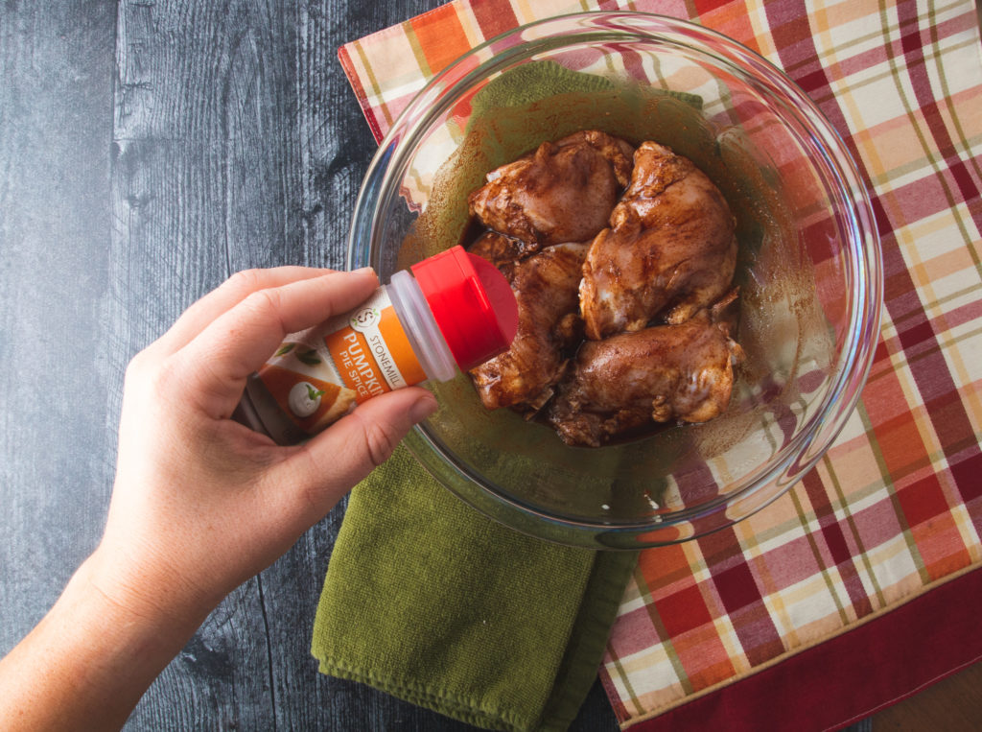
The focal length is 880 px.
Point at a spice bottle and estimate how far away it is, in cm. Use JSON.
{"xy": [385, 344], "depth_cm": 30.2}
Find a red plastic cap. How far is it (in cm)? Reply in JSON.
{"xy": [468, 305], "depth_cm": 30.0}
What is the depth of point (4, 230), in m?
0.48
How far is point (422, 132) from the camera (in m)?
0.40
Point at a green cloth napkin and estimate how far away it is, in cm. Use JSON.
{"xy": [468, 572], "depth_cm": 43.6}
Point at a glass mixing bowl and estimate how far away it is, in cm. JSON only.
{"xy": [772, 276], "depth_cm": 40.7}
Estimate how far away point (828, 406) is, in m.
0.38
